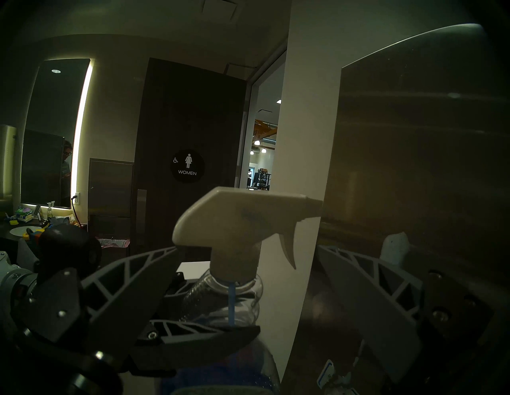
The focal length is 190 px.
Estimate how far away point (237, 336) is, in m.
0.121
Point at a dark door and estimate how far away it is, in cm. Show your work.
Pixel: (187, 124)
Edges: (134, 155), (235, 168)
Apparent size = √((235 − 134)² + (168 − 155)²) = 102 px
Actual size ≈ 89.0 cm
Depth = focal length × actual size / apparent size = 190 × 89.0 / 102 = 165.8 cm
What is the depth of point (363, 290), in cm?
6.9
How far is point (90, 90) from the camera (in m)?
1.461
